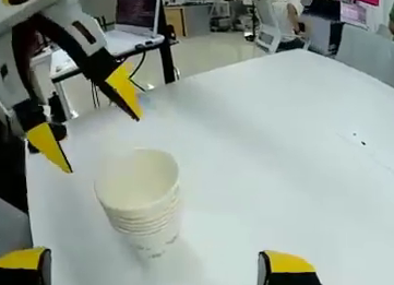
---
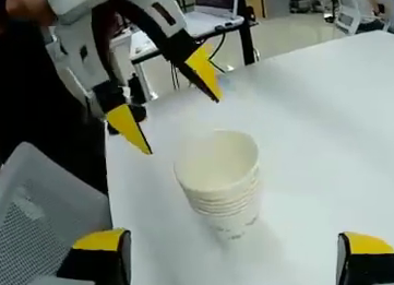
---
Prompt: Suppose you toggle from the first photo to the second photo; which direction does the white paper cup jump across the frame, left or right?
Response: right

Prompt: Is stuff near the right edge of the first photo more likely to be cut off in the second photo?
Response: yes

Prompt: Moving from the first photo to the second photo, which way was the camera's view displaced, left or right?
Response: left

